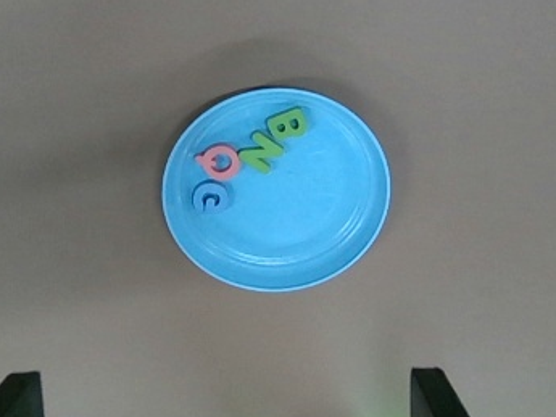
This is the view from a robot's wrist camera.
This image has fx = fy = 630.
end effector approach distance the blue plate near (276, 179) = 39.4 cm.
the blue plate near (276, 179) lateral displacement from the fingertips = 2.2 cm right.
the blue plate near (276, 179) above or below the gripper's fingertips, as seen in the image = Above.
